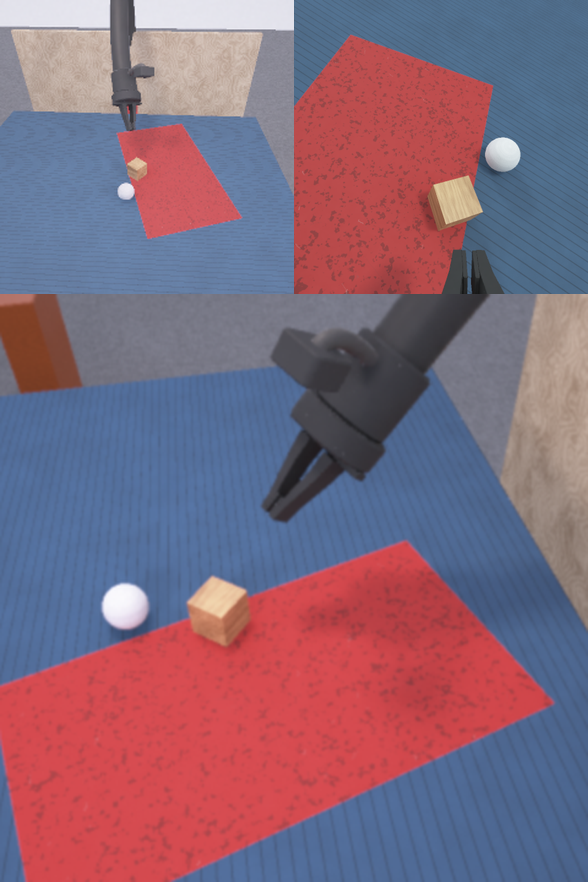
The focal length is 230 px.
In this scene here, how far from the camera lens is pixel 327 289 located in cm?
20.6

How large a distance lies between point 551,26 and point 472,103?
1.046 ft

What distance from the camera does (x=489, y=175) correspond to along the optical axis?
292 mm

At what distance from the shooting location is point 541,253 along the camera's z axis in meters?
0.257

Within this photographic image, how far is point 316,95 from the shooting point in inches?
11.71

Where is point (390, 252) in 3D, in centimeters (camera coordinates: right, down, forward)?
(-5.0, 10.4, 22.9)

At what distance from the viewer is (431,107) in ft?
1.065

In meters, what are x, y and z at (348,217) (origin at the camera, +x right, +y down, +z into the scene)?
(-0.094, 0.072, 0.237)

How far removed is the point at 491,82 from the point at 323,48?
0.259 metres

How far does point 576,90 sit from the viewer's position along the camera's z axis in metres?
0.409

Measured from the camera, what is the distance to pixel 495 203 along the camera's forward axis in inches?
10.84

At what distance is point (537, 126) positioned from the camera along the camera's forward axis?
1.142 ft

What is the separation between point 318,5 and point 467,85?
10.81 inches

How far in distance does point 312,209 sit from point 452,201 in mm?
141

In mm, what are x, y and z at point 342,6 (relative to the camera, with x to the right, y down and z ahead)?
(-164, -235, 388)

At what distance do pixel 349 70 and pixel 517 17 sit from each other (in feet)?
1.225

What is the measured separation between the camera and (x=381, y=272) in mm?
220
